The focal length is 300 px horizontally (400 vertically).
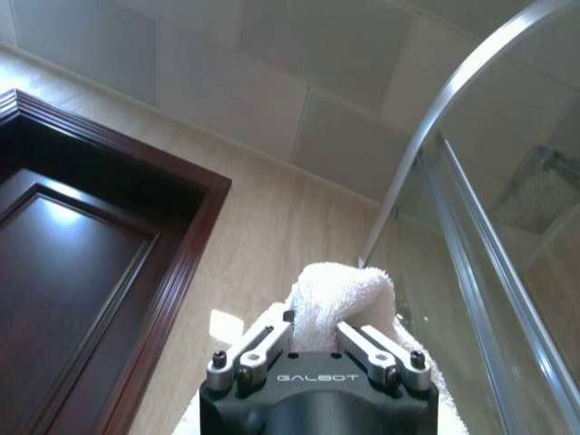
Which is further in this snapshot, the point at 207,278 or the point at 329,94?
the point at 329,94

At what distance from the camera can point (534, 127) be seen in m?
1.136

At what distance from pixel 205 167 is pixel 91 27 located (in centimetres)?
63.9

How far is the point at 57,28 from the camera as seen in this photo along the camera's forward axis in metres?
1.233

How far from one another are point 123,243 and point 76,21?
76.5cm

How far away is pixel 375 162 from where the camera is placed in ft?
4.268

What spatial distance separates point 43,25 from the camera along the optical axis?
4.058 ft

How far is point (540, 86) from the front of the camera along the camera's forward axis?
1075 mm

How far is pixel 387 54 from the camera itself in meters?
1.104

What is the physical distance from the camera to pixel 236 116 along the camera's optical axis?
1293mm

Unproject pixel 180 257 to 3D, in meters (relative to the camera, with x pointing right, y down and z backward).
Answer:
(-0.340, 0.081, -0.896)

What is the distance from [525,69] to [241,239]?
44.02 inches

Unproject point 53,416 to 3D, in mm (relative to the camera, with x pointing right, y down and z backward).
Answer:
(-558, 339, -684)

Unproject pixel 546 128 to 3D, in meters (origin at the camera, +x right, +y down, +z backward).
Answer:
(0.978, -0.272, -1.133)

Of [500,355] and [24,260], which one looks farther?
[24,260]

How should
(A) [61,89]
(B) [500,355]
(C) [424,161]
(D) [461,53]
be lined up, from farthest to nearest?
(A) [61,89] → (D) [461,53] → (C) [424,161] → (B) [500,355]

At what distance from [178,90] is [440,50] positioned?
3.472 feet

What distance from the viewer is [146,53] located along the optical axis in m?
1.223

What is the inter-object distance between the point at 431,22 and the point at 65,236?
1.364 m

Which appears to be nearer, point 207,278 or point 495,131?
point 207,278

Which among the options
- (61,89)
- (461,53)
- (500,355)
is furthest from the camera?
(61,89)

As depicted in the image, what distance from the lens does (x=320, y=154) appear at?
131.9 cm

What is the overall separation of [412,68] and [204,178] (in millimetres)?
852
